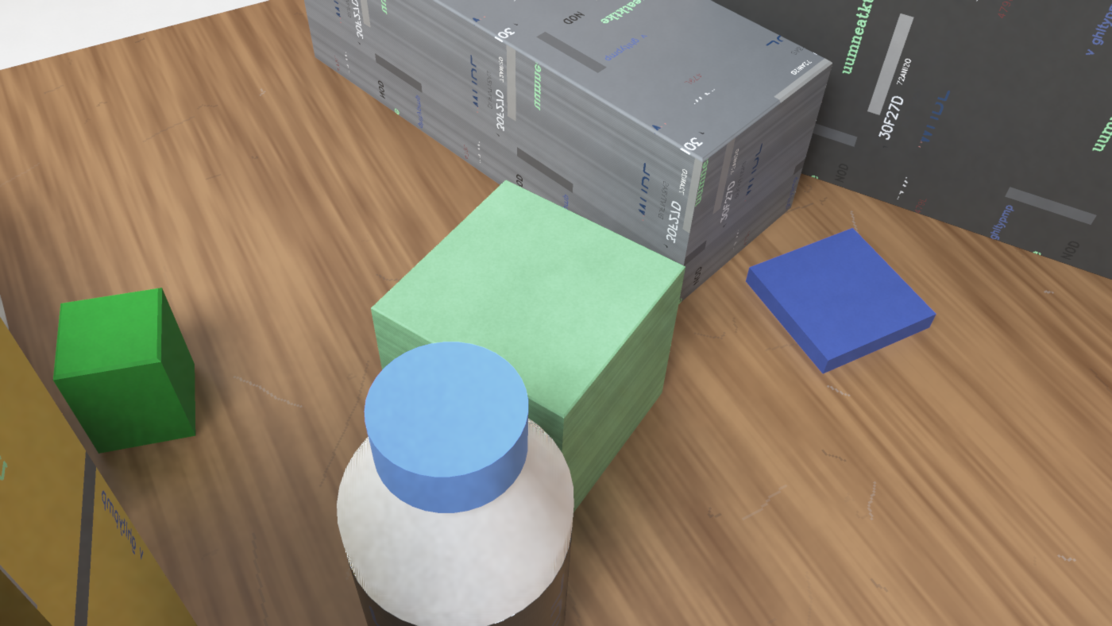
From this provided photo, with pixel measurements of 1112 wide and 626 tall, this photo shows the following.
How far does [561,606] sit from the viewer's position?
227 mm

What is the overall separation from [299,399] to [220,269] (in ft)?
0.216

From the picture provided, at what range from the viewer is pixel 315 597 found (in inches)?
10.58

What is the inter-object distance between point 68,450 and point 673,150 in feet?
0.626

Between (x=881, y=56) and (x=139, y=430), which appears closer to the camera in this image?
(x=139, y=430)

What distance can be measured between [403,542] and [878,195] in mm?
257

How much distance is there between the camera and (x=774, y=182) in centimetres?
34.3

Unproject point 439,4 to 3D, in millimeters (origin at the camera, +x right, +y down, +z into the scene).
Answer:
(-40, -106, 337)

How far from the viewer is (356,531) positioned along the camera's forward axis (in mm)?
194

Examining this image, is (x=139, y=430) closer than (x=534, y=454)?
No

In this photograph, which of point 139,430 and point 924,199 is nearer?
point 139,430

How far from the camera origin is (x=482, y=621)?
0.645 feet

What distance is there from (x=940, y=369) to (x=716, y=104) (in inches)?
4.56

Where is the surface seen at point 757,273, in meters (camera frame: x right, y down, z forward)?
(0.070, -0.014, 0.340)

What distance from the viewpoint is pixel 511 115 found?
344 mm

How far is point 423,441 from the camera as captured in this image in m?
0.175

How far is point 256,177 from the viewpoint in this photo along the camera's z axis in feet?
1.233
